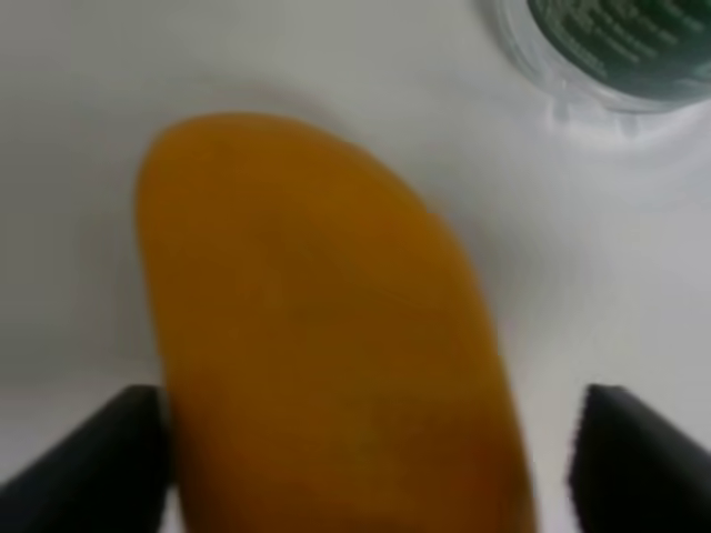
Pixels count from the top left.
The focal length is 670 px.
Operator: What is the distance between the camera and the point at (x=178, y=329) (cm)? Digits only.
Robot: 11.9
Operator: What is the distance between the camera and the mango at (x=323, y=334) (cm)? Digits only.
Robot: 11.4
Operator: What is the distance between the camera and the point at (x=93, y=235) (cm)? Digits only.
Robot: 14.1
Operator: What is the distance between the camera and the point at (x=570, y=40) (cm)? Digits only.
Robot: 11.8
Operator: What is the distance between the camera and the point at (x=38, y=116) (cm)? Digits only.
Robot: 14.0
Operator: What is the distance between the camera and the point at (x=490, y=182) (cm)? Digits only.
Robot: 15.0
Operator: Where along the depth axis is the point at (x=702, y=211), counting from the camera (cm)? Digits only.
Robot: 15.5
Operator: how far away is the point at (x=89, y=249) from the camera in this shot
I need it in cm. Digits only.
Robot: 14.1
